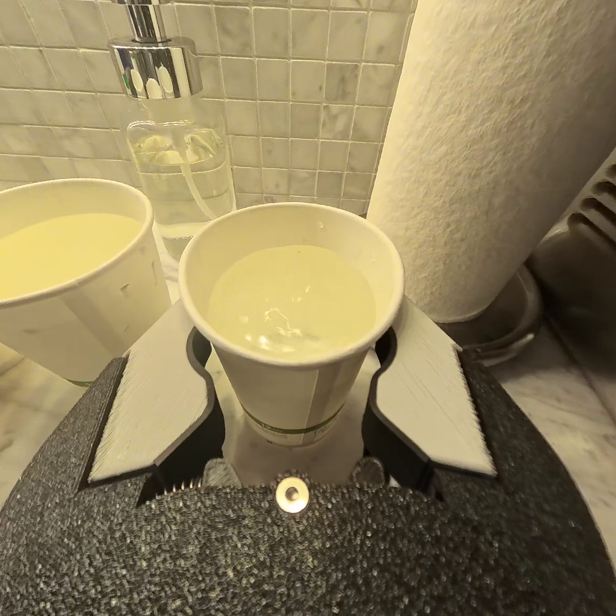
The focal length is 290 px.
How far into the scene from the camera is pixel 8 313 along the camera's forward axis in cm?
9.2

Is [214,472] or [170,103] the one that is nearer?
[214,472]

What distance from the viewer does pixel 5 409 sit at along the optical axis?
171 mm

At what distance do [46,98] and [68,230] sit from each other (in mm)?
202

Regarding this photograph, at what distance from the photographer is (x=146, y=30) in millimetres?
169

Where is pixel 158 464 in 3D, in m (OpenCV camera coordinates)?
(-0.031, 0.033, 0.059)

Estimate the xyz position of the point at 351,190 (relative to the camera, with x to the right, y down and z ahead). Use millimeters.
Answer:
(45, -123, 305)

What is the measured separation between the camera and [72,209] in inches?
5.77

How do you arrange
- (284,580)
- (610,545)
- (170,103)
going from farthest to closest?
(170,103)
(610,545)
(284,580)

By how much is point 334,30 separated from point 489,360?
0.26 meters

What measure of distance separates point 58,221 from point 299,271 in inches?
5.12

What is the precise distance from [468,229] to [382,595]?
0.541 ft

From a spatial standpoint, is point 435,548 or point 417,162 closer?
point 435,548

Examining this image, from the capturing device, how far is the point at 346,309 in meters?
0.13

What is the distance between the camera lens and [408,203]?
0.17 meters

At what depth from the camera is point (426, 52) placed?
136mm

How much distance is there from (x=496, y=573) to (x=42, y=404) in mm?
237

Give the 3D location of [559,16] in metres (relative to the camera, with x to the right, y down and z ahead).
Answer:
(0.084, -0.098, 0.101)

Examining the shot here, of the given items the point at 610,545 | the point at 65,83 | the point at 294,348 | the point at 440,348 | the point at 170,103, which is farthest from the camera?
the point at 65,83

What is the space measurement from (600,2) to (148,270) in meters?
0.19

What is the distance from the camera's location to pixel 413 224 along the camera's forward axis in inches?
6.94

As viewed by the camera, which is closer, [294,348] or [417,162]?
[294,348]

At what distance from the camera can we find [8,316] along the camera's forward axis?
0.09 m
